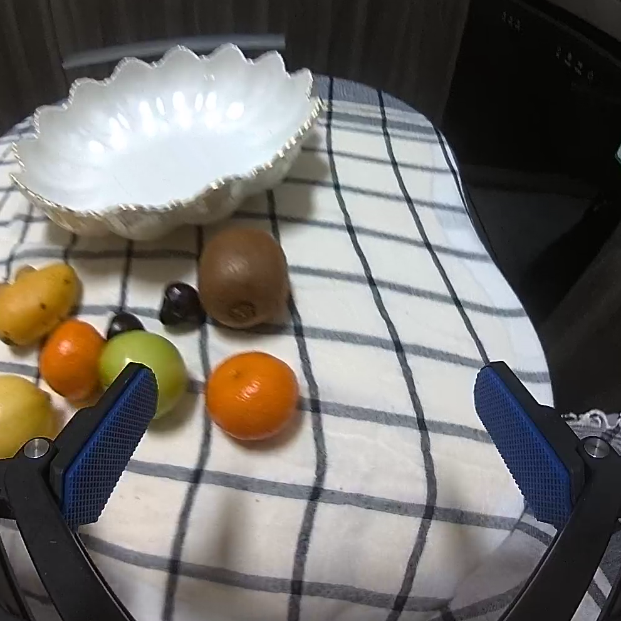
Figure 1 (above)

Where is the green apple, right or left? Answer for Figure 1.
Left.
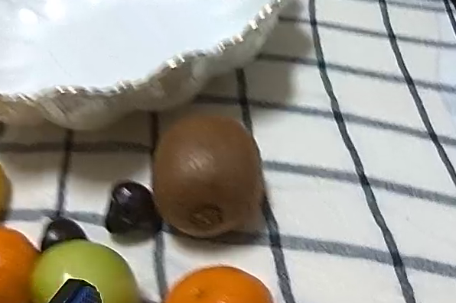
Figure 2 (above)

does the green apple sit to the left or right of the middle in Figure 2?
Left.
